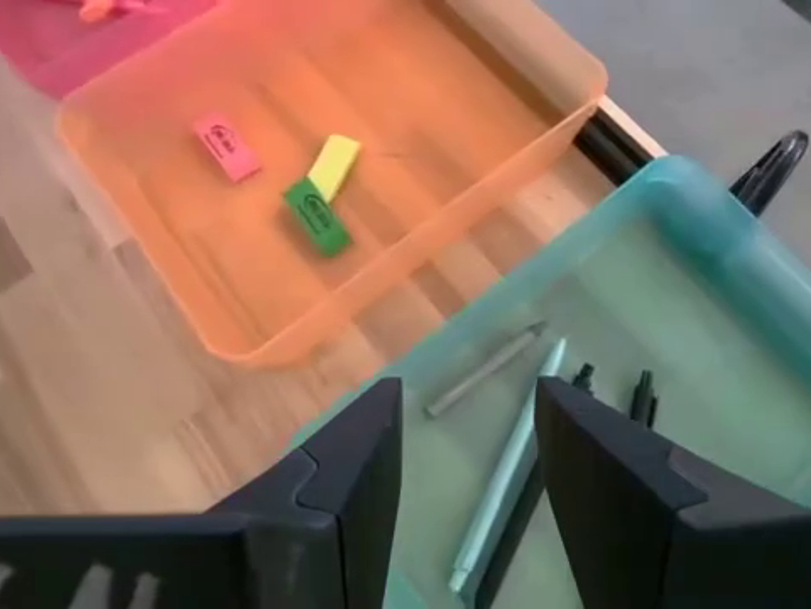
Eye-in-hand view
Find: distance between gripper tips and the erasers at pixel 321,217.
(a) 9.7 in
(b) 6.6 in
a
